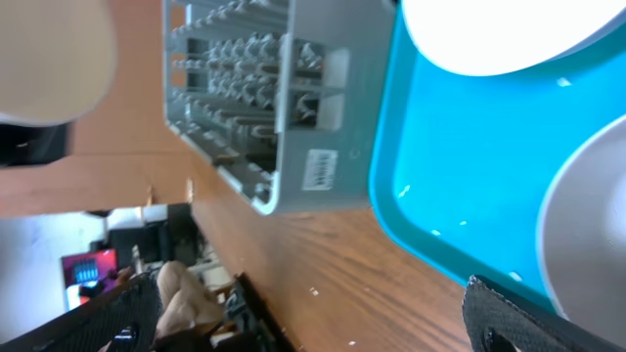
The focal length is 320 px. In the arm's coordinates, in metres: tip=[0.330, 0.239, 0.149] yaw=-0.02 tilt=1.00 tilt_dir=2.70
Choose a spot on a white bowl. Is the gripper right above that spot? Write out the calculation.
White bowl: pixel (581, 225)
Where the gripper would land: (530, 223)
Gap right in the image: about 0.031 m
Gap up in the image: about 0.009 m
Image right, in the arm's axes = (cos(yaw), sin(yaw)) = (cos(-0.02), sin(-0.02)) = (1.000, -0.020)
Image up, in the arm's axes = (-sin(yaw), cos(yaw)) = (0.020, 1.000)
Move = gap right * image right + gap up * image up = 0.031 * (1.000, -0.020) + 0.009 * (0.020, 1.000) = (0.031, 0.008) m
Target = tip + move = (0.330, 0.239) + (0.031, 0.008) = (0.361, 0.247) m
Distance to move = sqrt(0.031^2 + 0.008^2) = 0.032 m
Lined up (within 0.02 m)? 0.032 >= 0.02, so no
